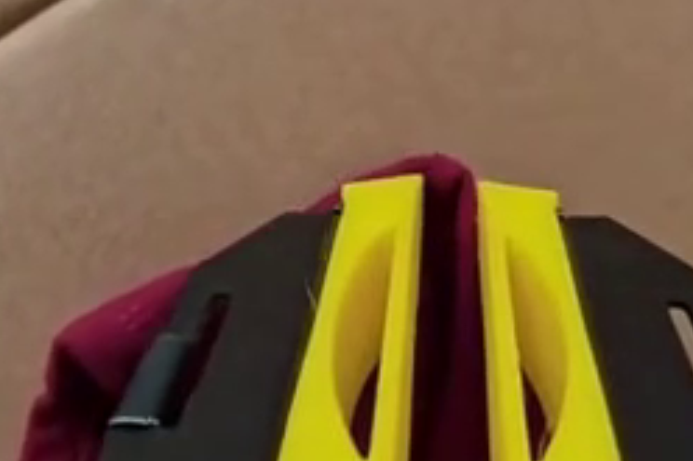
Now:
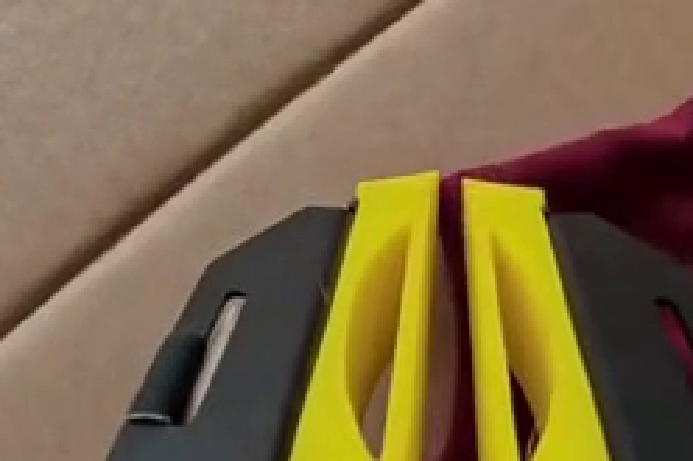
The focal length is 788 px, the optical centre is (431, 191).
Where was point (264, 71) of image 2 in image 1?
out of view
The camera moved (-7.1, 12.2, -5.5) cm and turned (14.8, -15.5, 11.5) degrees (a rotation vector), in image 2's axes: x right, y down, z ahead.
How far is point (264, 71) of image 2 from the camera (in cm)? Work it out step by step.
In image 1: out of view, so can't triangulate
Depth ≈ 33.4 cm
